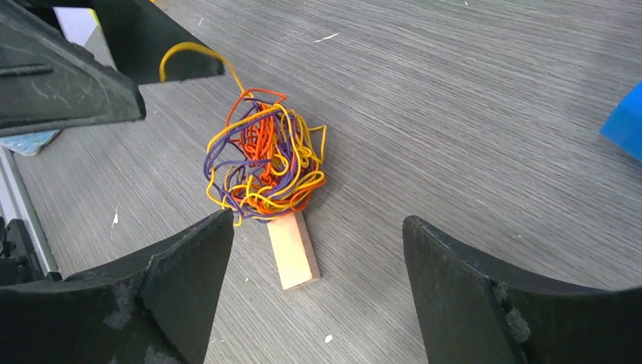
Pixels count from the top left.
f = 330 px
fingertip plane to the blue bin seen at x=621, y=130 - 2.6 cm
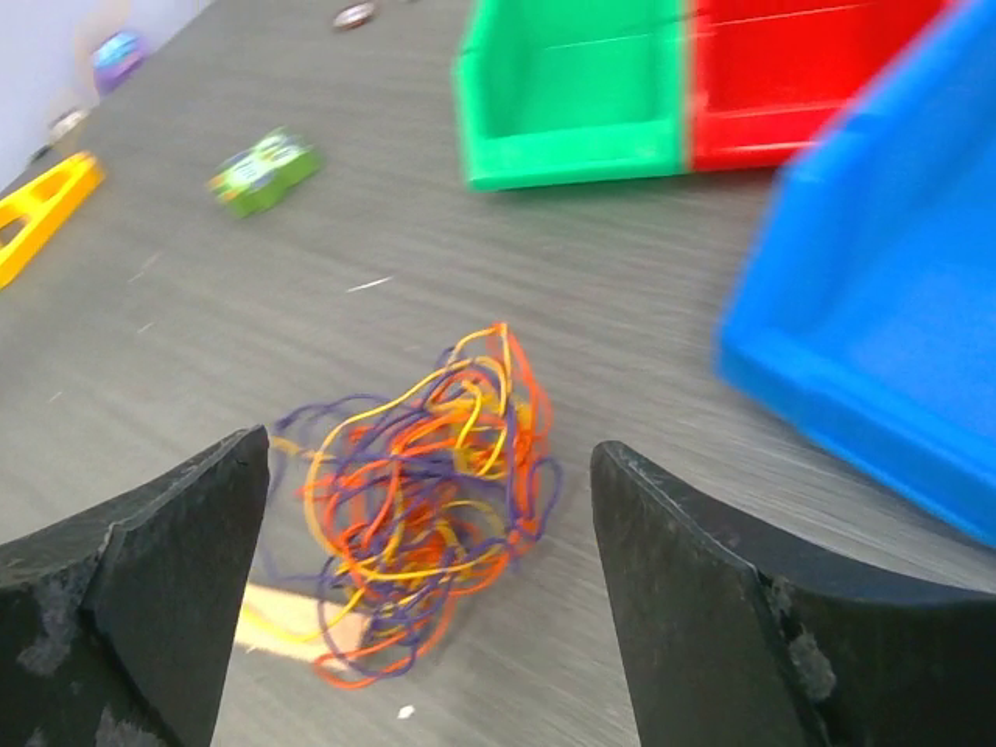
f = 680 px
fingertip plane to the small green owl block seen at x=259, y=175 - 33.2 cm
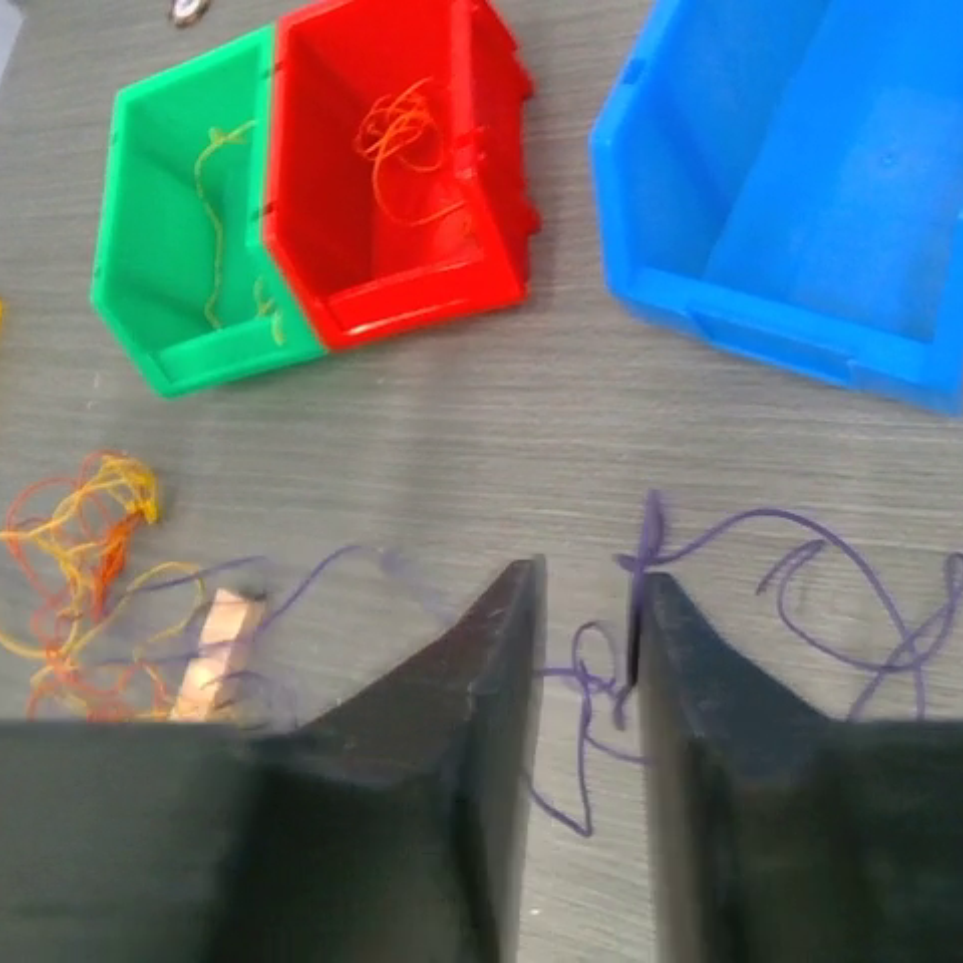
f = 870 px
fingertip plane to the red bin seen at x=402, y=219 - 35.5 cm
